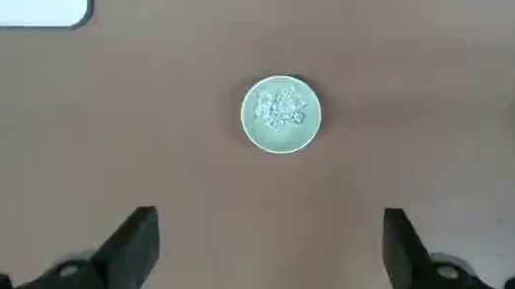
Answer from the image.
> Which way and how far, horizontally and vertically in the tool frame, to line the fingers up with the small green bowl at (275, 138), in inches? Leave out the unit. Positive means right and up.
(-1.1, -3.2)
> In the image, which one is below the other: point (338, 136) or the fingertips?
the fingertips
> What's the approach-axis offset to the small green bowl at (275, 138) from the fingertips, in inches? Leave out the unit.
17.3
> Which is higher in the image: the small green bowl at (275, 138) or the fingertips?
the small green bowl at (275, 138)
